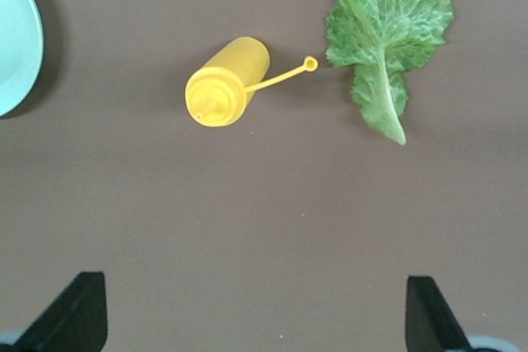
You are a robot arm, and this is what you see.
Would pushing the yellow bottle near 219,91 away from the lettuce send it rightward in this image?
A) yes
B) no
B)
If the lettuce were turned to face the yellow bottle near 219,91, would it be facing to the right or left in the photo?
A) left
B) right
A)
